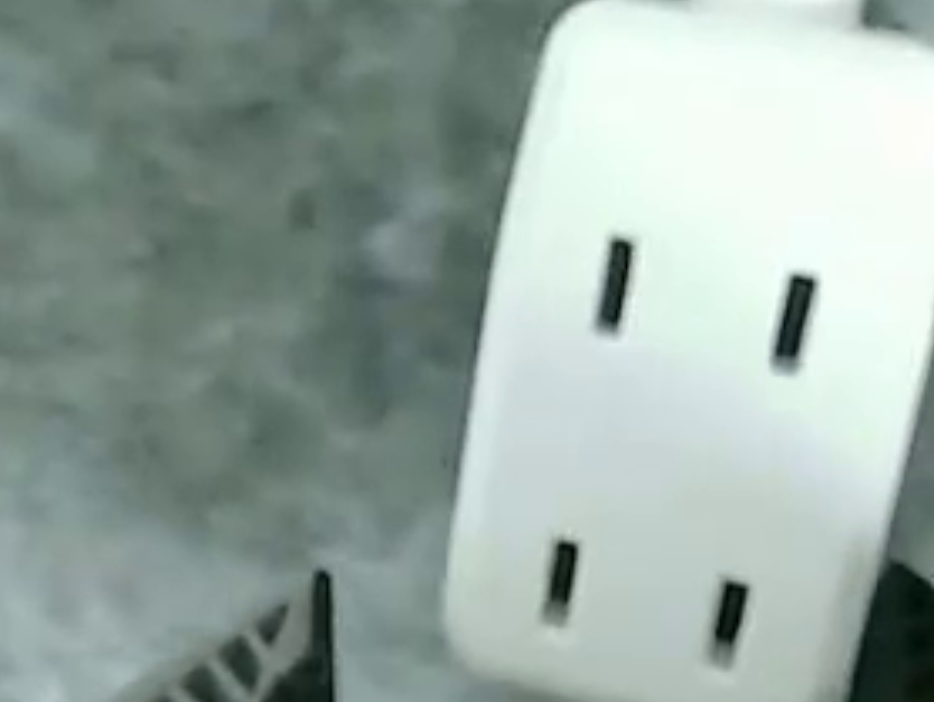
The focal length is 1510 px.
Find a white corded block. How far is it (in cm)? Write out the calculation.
Pixel: (720, 260)
Edges: (496, 259), (929, 357)
Size in pixels = sqrt((929 - 496)^2 + (357 - 259)^2) = 444 px
Real size ≈ 3.0 cm
Depth = focal length * real size / size in pixels = 1510 * 3.0 / 444 = 10.2 cm
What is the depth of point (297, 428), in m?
0.131
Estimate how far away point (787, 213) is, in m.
0.099
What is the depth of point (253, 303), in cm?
12.9
